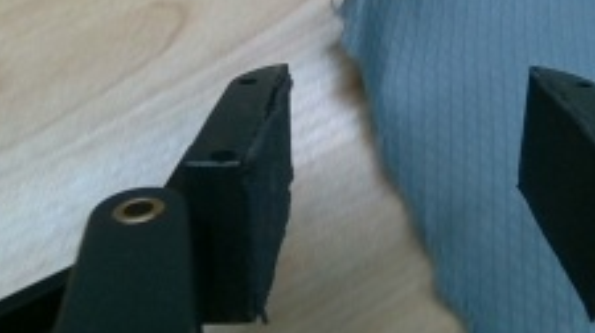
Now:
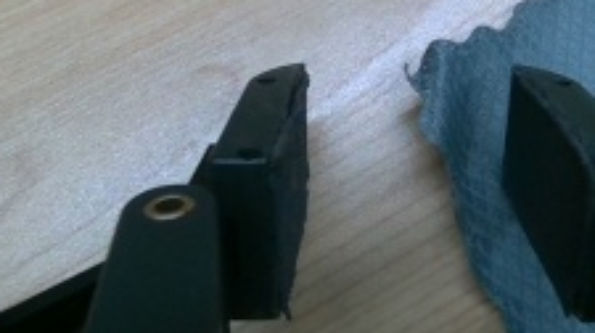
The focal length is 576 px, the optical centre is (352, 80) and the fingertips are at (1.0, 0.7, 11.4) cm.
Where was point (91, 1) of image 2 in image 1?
out of view
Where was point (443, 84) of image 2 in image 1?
[360, 13]
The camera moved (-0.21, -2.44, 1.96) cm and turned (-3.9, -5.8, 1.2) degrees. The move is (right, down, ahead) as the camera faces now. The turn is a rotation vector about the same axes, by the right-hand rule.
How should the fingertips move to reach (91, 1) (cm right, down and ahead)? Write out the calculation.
Same point in image 1: out of view, so can't triangulate
Depth ≈ 12.5 cm
Right of the camera = (x − centre x) × depth / focal length = (91 − 352) × 12.5 / 576 = -5.7 cm
Down from the camera = (y − centre y) × depth / focal length = (1 − 80) × 12.5 / 576 = -1.7 cm
Offset = (right, down, depth) − fingertips = (-5.7, -1.7, 12.5) − (1.0, 0.7, 11.4) = (-6.7, -2.4, 1.1) cm
Would closing now pinch that exact spot? no
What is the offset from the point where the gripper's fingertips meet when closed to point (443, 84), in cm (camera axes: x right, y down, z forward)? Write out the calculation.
Same point in image 1: (360, 13)
Lens distortion: small
Corrected for the turn = (360, 13) rotated by (3.9, 5.8, -1.2) degrees = (417, -28)
Parallax in y = -28 − 84 = -112 px
Pixels from centre = -28 − 80 = -108 px
Depth = (focal length × move down − pixels from centre × move ahead) / parallax = (576 × (-2.44) − (-108) × 1.96) / (-112) = (-1405.44 − (-211.68)) / (-112) = -1193.76 / (-112) = 10.7 cm
Right of the camera = (x − centre x) × depth / focal length = (443 − 352) × 10.7 / 576 = 1.7 cm
Down from the camera = (y − centre y) × depth / focal length = (84 − 80) × 10.7 / 576 = 0.1 cm
Offset = (right, down, depth) − fingertips = (1.7, 0.1, 10.7) − (1.0, 0.7, 11.4) = (0.7, -0.6, -0.7) cm
Would closing now pinch that exact spot? yes
